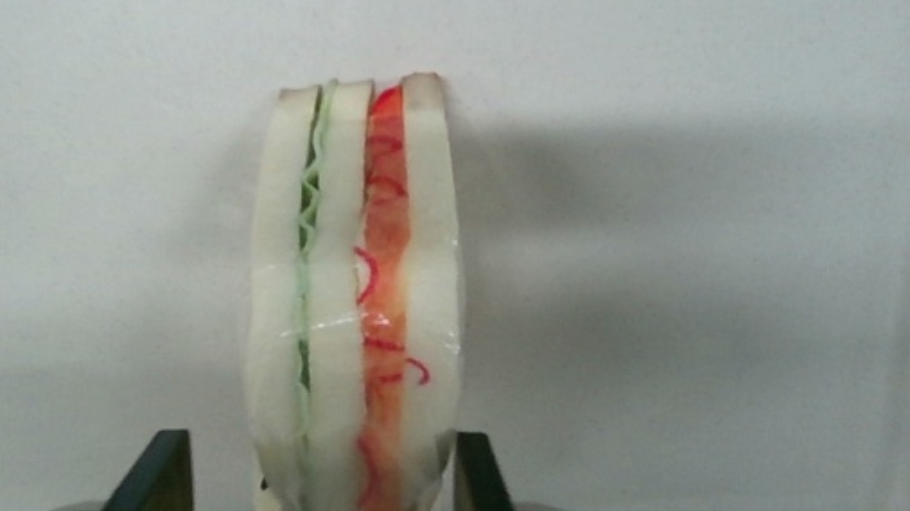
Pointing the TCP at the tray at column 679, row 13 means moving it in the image up.
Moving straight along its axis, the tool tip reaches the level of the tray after 4.4cm.
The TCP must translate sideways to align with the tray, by 9.5cm right.
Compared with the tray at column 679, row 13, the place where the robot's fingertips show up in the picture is lower.
